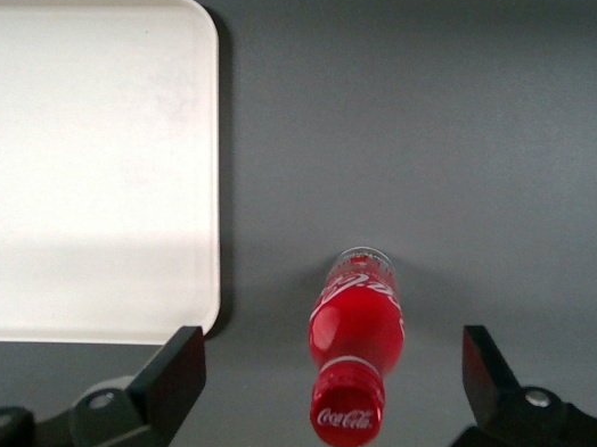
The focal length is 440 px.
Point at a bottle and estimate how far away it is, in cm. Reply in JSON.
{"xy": [357, 324], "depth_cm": 20.9}
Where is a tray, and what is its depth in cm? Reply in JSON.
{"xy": [104, 231], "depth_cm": 34.3}
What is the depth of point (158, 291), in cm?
34.4
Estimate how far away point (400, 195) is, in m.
0.34
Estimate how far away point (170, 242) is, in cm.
34.2
